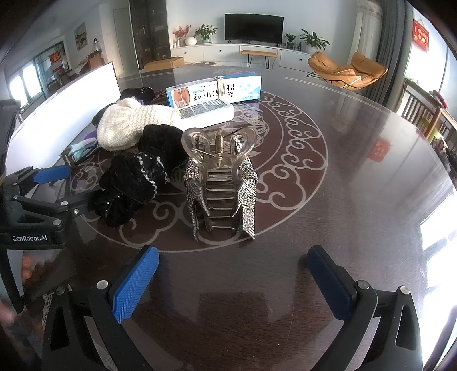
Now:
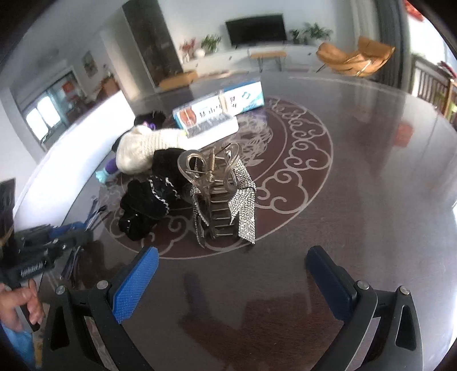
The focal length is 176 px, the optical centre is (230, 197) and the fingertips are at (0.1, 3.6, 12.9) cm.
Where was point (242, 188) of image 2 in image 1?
[245, 178]
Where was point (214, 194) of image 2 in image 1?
[211, 181]
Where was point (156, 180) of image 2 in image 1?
[145, 158]
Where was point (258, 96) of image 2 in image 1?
[256, 89]
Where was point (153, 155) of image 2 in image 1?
[142, 131]
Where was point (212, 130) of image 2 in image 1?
[206, 114]
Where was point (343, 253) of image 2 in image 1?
[339, 255]
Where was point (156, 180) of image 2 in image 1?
[146, 158]
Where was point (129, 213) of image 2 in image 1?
[111, 194]
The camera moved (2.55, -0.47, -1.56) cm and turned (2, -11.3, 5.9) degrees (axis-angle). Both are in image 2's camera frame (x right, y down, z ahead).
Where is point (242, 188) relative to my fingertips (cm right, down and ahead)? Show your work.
Same point in image 1: (245, 178)
Lens distortion: small
With the camera's turn undone = (245, 178) rotated by (-2, 11.3, -5.9) degrees = (279, 180)
Disparity in x = 279 − 242 = 37 px
Pixels from centre = 279 − 230 = 49 px
Depth = (focal length × move right − pixels from centre × move ahead) ÷ disparity = (176 × 2.55 − 49 × (-1.56)) ÷ 37 = (448.8 − (-76.44)) ÷ 37 = 525.24 ÷ 37 = 14.2 cm
Right of the camera = (x − centre x) × depth ÷ focal length = (242 − 230) × 14.2 ÷ 176 = 1.0 cm
Down from the camera = (y − centre y) × depth ÷ focal length = (188 − 197) × 14.2 ÷ 176 = -0.7 cm
Offset = (right, down, depth) − fingertips = (1.0, -0.7, 14.2) − (0.1, 3.6, 12.9) = (0.9, -4.3, 1.3) cm
Between the fingers? no
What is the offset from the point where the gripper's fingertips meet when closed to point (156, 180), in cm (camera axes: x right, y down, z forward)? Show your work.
Same point in image 1: (145, 158)
Lens distortion: too large to triangulate
Estimated depth ≈ 16.0 cm
Right of the camera ≈ -7.2 cm
Down from the camera ≈ -1.6 cm
Offset = (right, down, depth) − fingertips = (-7.2, -1.6, 16.0) − (0.1, 3.6, 12.9) = (-7.3, -5.2, 3.1) cm
Between the fingers? no
